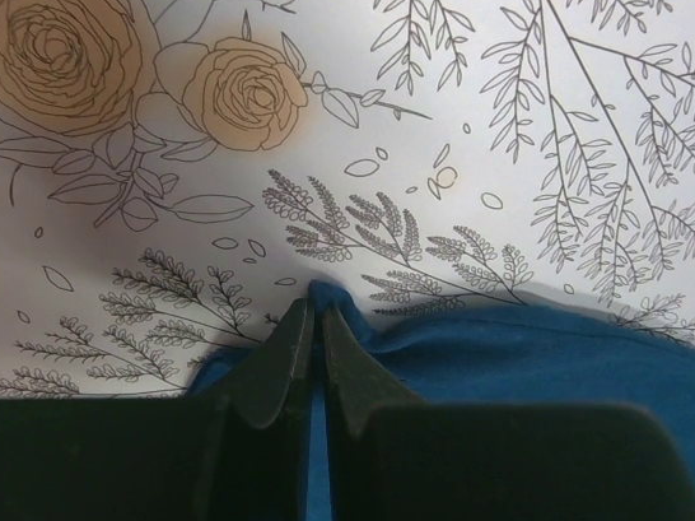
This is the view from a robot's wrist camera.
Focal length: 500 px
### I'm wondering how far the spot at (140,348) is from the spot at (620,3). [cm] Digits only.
15.7

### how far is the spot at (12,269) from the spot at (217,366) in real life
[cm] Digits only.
6.5

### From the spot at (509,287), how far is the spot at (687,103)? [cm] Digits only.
6.8

